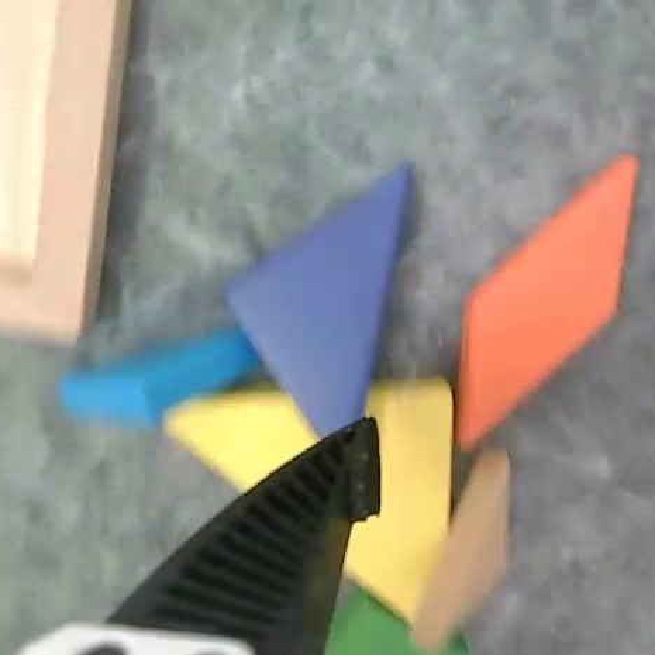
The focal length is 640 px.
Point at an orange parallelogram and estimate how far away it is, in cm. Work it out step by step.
Position in the image: (545, 303)
Endpoints: (506, 257), (584, 342)
Apparent size = sqrt((584 - 506)^2 + (342 - 257)^2) = 115 px
Physical size: about 2.8 cm
Distance = focal length * physical size / apparent size = 640 * 2.8 / 115 = 15.6 cm
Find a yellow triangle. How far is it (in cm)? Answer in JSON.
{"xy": [395, 493], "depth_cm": 15.7}
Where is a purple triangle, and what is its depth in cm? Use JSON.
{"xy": [323, 303], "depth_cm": 13.9}
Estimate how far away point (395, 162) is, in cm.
14.1
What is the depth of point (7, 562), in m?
0.15
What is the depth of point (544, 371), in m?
0.15
